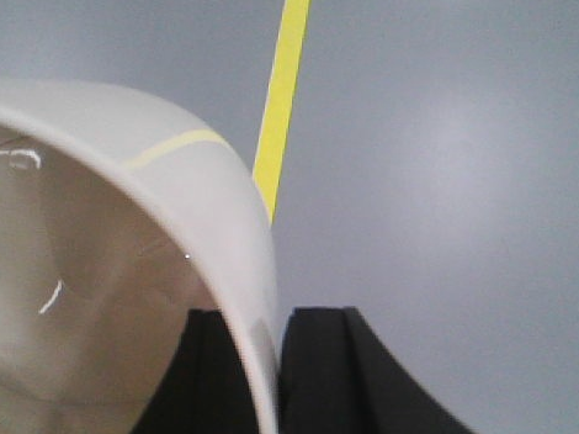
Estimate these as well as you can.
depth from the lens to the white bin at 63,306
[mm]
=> 186 mm
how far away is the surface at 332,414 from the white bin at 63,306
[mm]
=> 124 mm
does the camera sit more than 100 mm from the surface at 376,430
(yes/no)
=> No
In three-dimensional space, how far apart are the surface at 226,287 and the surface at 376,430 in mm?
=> 29 mm
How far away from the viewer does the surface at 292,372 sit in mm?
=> 93 mm
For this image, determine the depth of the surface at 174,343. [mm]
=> 171 mm
